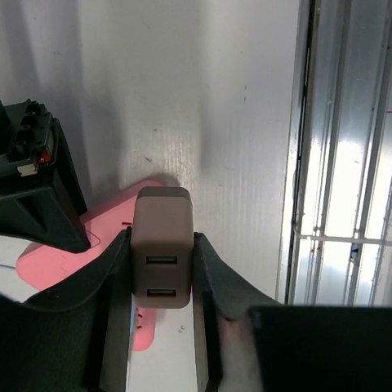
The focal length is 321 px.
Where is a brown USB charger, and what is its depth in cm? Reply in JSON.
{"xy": [161, 269], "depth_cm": 13.0}
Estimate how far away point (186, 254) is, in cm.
12.9
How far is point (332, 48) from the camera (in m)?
0.214
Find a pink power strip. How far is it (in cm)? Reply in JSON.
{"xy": [66, 253], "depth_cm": 25.3}
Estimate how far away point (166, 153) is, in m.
0.257
